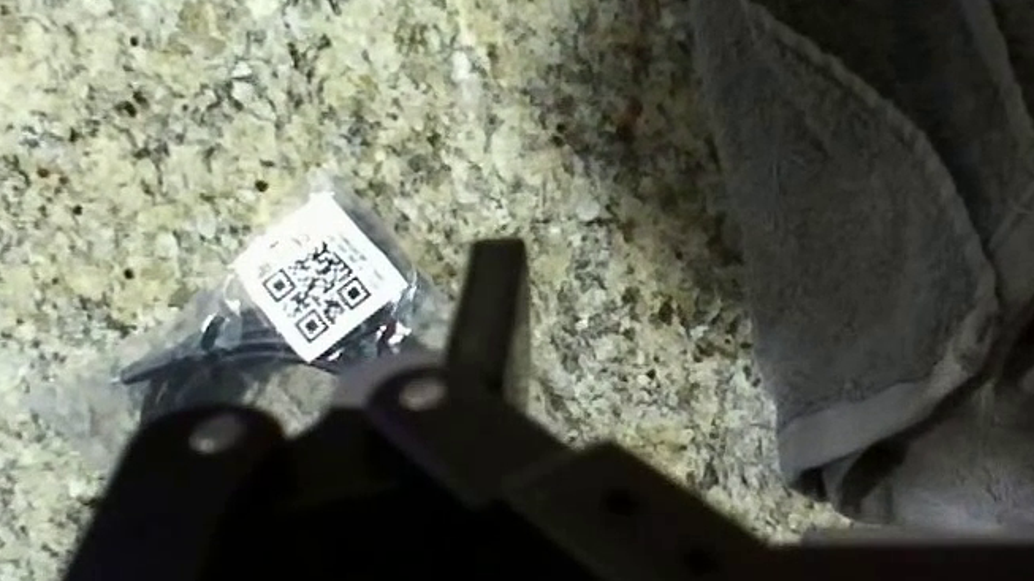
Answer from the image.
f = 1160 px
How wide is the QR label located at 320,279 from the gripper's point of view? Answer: Approx. 5.1 cm
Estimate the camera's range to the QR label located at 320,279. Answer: Approx. 46.6 cm
